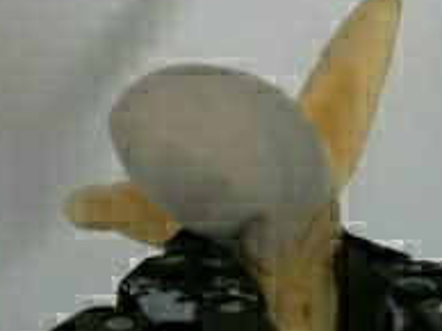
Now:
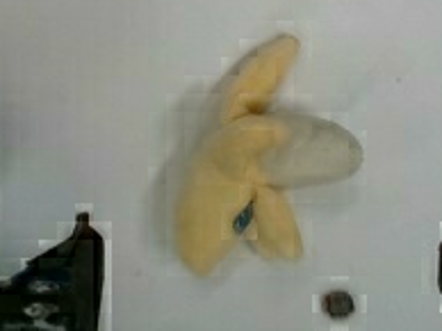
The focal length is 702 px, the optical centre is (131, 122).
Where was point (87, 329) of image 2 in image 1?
on the gripper
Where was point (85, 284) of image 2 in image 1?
on the gripper
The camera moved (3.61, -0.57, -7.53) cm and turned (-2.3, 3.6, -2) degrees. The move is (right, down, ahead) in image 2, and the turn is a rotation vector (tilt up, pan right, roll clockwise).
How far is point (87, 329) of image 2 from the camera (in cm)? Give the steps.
Match in image 1: it moves with the camera, so can't triangulate
Estimated depth ≈ 12.2 cm
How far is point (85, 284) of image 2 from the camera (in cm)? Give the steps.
Match in image 1: it moves with the camera, so can't triangulate
Estimated depth ≈ 12.9 cm
